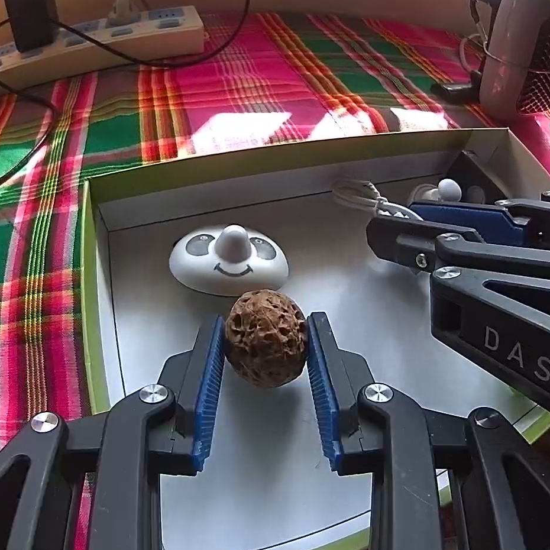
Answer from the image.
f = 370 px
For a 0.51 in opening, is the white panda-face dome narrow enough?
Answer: Nope.
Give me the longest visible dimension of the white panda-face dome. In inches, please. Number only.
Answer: 1.8
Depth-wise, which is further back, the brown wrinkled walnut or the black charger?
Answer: black charger
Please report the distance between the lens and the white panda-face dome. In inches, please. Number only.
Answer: 5.1
